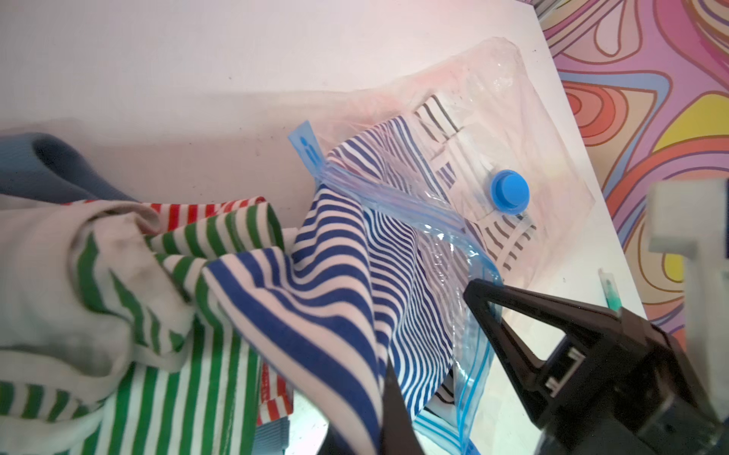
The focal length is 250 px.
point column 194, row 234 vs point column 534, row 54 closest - Point column 194, row 234
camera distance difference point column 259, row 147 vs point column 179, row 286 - 0.110 meters
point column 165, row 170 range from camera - 0.177 meters
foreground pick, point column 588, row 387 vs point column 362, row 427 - Point column 362, row 427
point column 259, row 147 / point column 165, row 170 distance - 0.066 meters
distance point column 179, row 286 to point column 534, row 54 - 0.608 meters
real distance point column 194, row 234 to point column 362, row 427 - 0.098 meters
